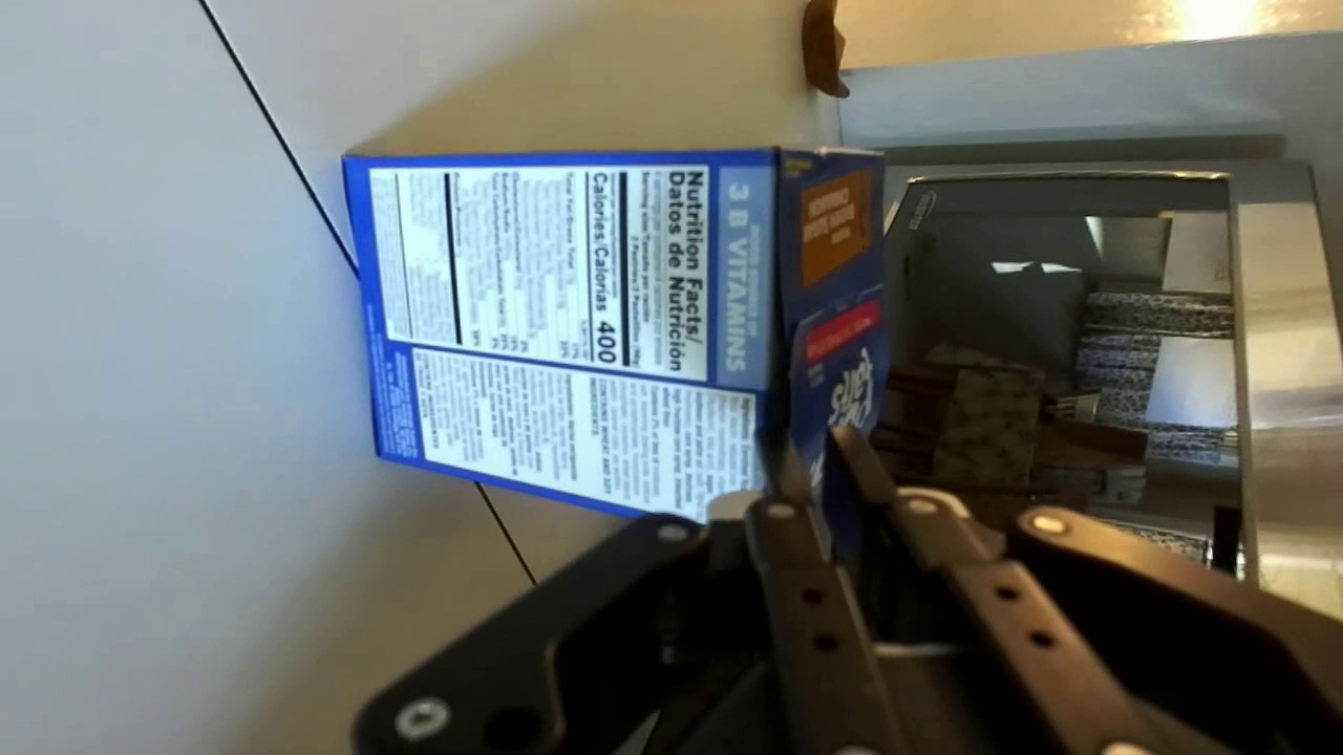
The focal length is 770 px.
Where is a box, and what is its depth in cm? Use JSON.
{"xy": [556, 315], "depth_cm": 19.7}
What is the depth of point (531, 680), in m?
0.090
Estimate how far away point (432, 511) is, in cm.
27.5
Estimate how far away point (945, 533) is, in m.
0.120
